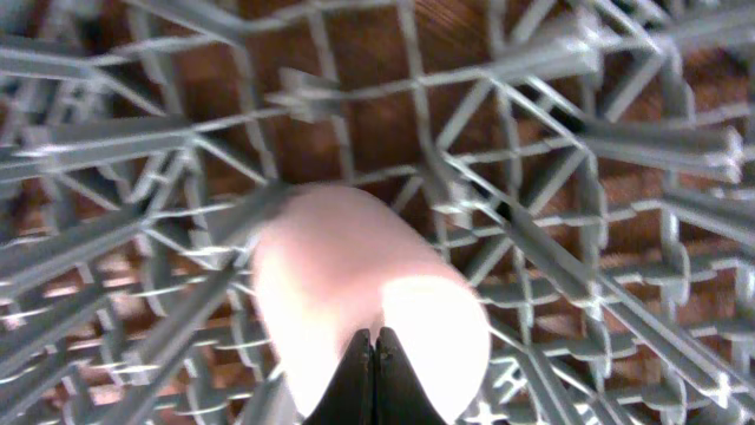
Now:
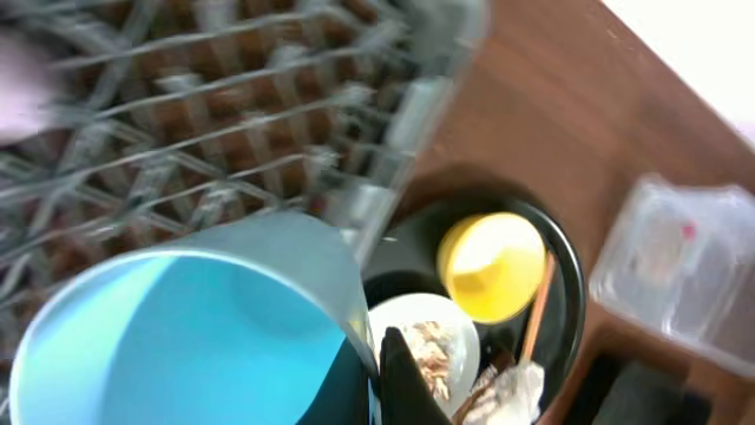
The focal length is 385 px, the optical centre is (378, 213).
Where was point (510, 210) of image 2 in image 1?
out of view
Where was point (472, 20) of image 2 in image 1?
out of view
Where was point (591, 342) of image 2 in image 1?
out of view
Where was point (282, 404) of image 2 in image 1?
out of view
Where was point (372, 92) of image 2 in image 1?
out of view
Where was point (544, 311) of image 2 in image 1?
out of view
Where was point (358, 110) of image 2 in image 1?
out of view
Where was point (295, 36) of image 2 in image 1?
out of view
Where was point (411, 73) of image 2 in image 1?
out of view
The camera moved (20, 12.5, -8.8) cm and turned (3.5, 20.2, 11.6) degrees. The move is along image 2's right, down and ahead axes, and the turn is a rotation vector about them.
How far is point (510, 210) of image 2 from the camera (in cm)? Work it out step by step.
In image 1: out of view, so can't triangulate
Estimated depth: about 44.5 cm
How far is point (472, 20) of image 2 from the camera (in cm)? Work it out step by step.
In image 1: out of view, so can't triangulate
Estimated depth: about 29.5 cm
